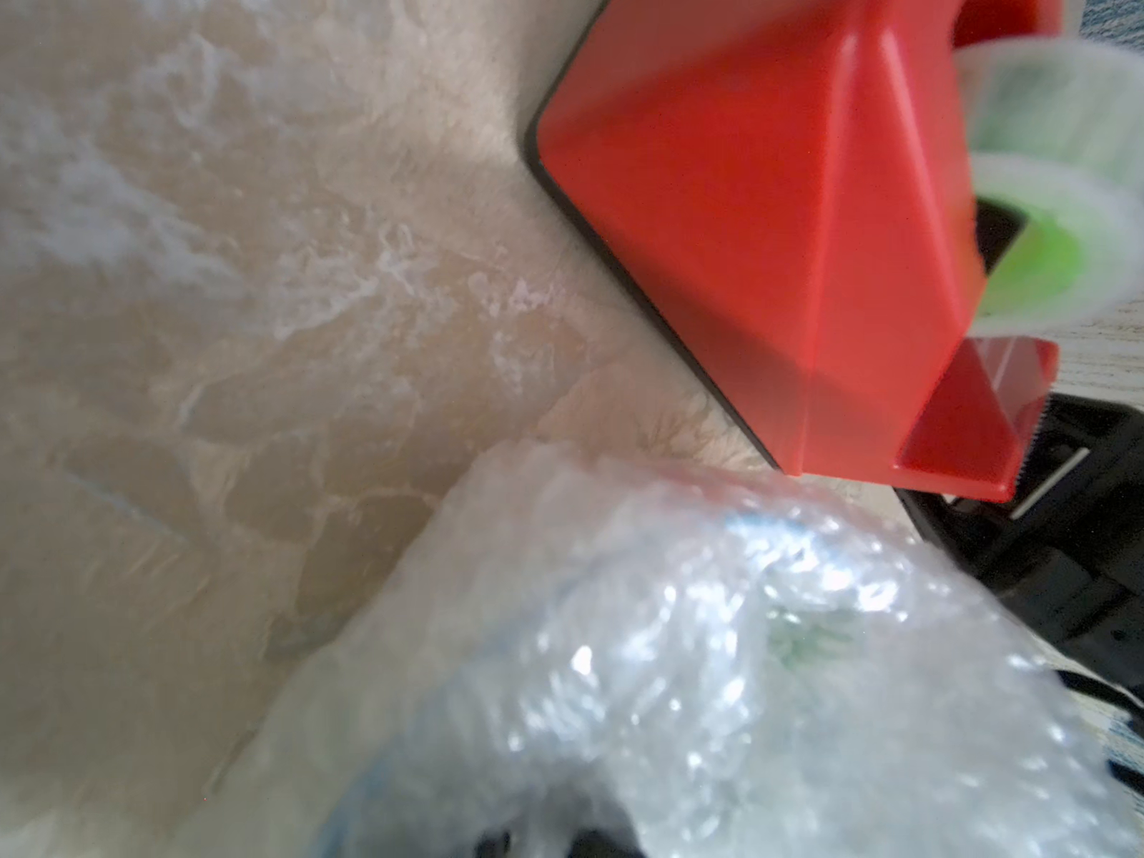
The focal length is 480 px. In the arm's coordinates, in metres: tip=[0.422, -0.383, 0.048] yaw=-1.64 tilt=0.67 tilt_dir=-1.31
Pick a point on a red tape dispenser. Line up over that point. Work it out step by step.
Red tape dispenser: at (750, 138)
Going straight down, the gripper lands at: (483, 618)
Offset right in the image ≈ 0.021 m
Offset up in the image ≈ 0.092 m
Image right, in the arm's axes = (cos(yaw), sin(yaw)) = (cos(-1.64), sin(-1.64)) = (-0.069, -0.998)
Image up, in the arm's axes = (-sin(yaw), cos(yaw)) = (0.998, -0.069)
Move = offset right · image right + offset up · image up = 0.021 · (-0.069, -0.998) + 0.092 · (0.998, -0.069) = (0.090, -0.027) m
Target = tip + move = (0.422, -0.383) + (0.090, -0.027) = (0.512, -0.410) m
Length of the move = √(0.090² + (-0.027)²) = 0.094 m
Lined up already (within 0.02 m)? 0.094 ≥ 0.02, so no
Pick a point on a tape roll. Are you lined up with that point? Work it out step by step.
Tape roll: at (1084, 120)
Going straight down, the gripper lands at: (483, 618)
Offset right in the image ≈ 0.060 m
Offset up in the image ≈ 0.093 m
Image right, in the arm's axes = (cos(yaw), sin(yaw)) = (cos(-1.64), sin(-1.64)) = (-0.069, -0.998)
Image up, in the arm's axes = (-sin(yaw), cos(yaw)) = (0.998, -0.069)
Move = offset right · image right + offset up · image up = 0.060 · (-0.069, -0.998) + 0.093 · (0.998, -0.069) = (0.089, -0.066) m
Target = tip + move = (0.422, -0.383) + (0.089, -0.066) = (0.511, -0.449) m
Length of the move = √(0.089² + (-0.066)²) = 0.111 m
Lined up (within 0.02 m)? 0.111 ≥ 0.02, so no
